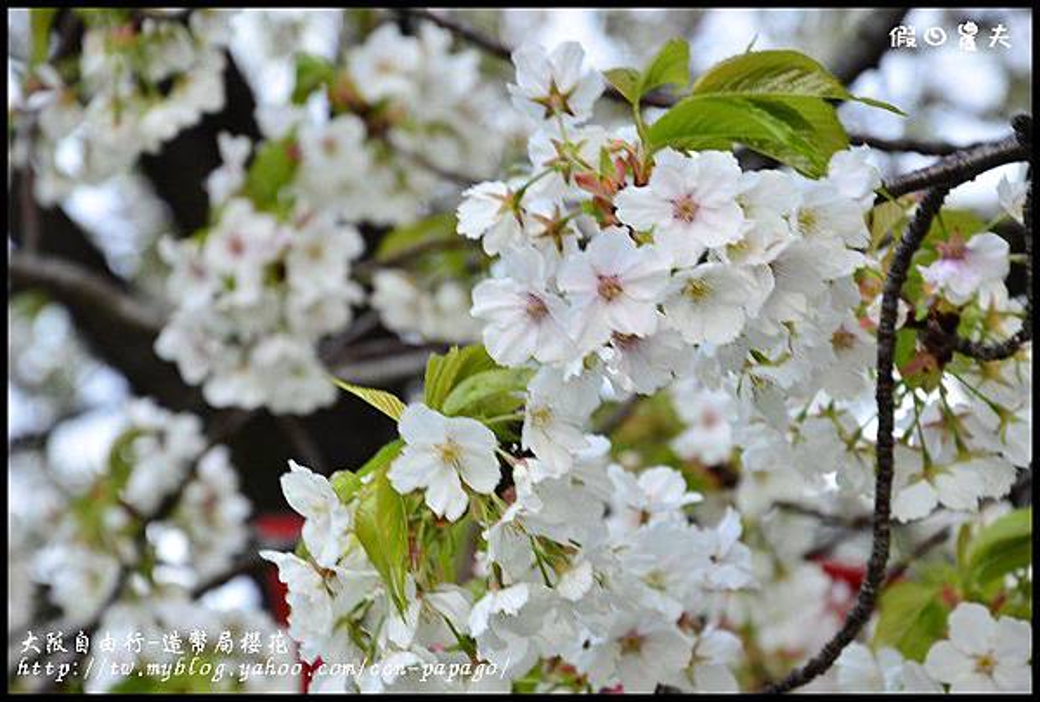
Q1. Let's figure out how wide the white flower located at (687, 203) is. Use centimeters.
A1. 3.8 centimeters

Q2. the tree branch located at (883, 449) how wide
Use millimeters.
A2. 5 millimeters

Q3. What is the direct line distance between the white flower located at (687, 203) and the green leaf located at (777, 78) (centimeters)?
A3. 8.7 centimeters

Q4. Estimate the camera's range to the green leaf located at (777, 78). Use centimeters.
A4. 71.0 centimeters

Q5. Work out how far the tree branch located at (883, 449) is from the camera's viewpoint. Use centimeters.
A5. 73.7 centimeters

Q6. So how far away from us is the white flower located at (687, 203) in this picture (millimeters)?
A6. 646 millimeters

